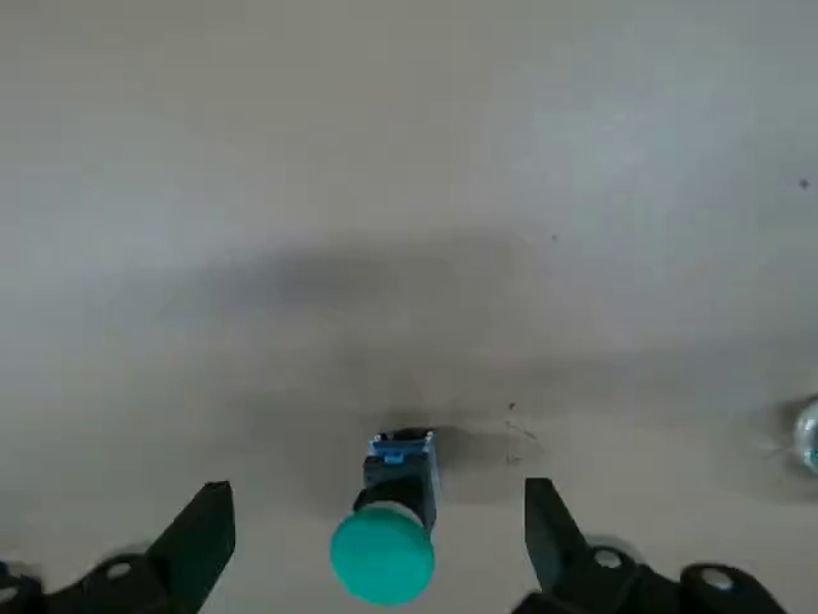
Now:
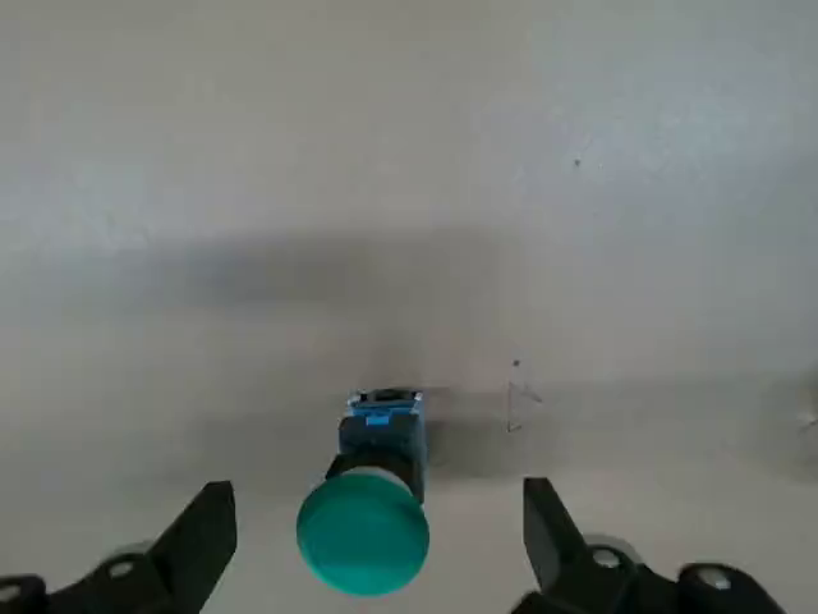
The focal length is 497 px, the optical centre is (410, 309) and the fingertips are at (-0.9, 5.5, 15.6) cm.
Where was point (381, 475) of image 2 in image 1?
[396, 509]
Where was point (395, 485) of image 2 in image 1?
[408, 517]
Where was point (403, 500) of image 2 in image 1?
[413, 529]
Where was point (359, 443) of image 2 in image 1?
[379, 479]
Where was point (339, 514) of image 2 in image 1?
[362, 541]
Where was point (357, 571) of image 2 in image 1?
[377, 585]
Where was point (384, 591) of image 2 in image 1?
[397, 603]
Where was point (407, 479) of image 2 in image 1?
[418, 511]
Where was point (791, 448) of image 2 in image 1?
[763, 475]
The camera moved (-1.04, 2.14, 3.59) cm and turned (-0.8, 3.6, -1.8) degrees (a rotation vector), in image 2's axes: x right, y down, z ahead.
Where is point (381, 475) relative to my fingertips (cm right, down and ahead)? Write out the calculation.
Match in image 1: (396, 509)
Lens distortion: small
Without the rotation = (396, 509) rotated by (0.8, -3.6, 1.8) degrees = (359, 501)
Shift in y = 501 - 475 = 26 px
Pixels from centre = 501 - 309 = 192 px
Depth = (focal length × move down - pixels from centre × move ahead) / shift = (497 × 2.14 - 192 × 3.59) / 26 = (1063.58 - 689.28) / 26 = 374.3 / 26 = 14.4 cm
Right of the camera = (x - centre x) × depth / focal length = (381 - 410) × 14.4 / 497 = -0.8 cm
Down from the camera = (y - centre y) × depth / focal length = (475 - 309) × 14.4 / 497 = 4.8 cm
Offset = (right, down, depth) - fingertips = (-0.8, 4.8, 14.4) - (-0.9, 5.5, 15.6) = (0.1, -0.7, -1.2) cm
Between the fingers? yes
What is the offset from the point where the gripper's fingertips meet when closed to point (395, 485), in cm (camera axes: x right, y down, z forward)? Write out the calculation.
Match in image 1: (408, 517)
Lens distortion: small
Without the rotation = (408, 517) rotated by (0.8, -3.6, 1.8) degrees = (370, 509)
Shift in x = 370 - 395 = -25 px
Pixels from centre = 370 - 410 = -40 px
Depth = (focal length × move right - pixels from centre × move ahead) / shift = (497 × (-1.04) - (-40) × 3.59) / (-25) = (-516.88 - (-143.6)) / (-25) = -373.28 / (-25) = 14.9 cm
Right of the camera = (x - centre x) × depth / focal length = (395 - 410) × 14.9 / 497 = -0.4 cm
Down from the camera = (y - centre y) × depth / focal length = (485 - 309) × 14.9 / 497 = 5.3 cm
Offset = (right, down, depth) - fingertips = (-0.4, 5.3, 14.9) - (-0.9, 5.5, 15.6) = (0.5, -0.2, -0.7) cm
Between the fingers? yes
